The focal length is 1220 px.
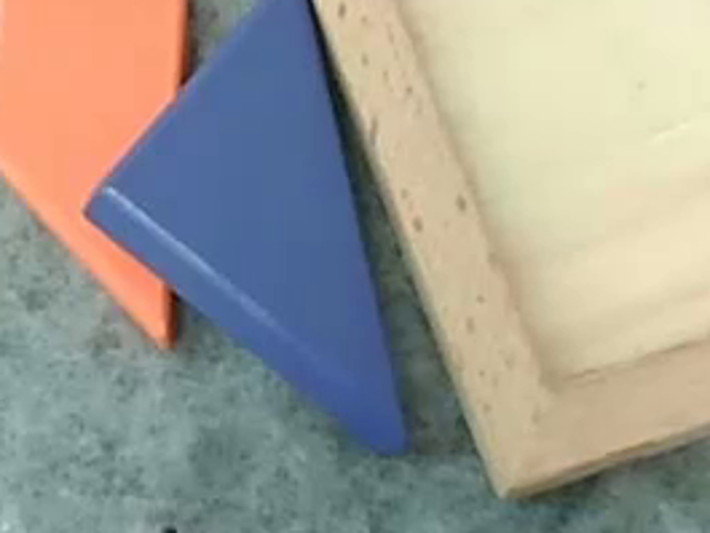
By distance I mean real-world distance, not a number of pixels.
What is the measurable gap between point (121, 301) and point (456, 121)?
0.04 meters

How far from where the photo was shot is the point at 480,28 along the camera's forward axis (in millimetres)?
148

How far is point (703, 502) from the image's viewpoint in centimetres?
13.6

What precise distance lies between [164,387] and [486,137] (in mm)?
47

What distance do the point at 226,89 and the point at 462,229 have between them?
3.1 cm

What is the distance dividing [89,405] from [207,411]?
0.045ft

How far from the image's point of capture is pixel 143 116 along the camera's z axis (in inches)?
5.85

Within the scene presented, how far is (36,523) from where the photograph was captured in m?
0.14

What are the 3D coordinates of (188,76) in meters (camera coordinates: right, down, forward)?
(-0.020, -0.023, 0.152)

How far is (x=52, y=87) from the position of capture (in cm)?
15.0

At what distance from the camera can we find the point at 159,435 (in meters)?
0.14

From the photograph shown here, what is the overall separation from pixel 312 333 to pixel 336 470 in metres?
0.02

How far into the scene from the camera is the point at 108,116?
14.9 cm

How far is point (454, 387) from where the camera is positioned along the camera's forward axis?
139 mm

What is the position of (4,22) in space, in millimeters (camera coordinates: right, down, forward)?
(-43, -30, 151)

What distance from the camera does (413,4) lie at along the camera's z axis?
0.15 m

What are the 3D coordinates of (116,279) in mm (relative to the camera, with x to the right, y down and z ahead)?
(-28, 1, 141)
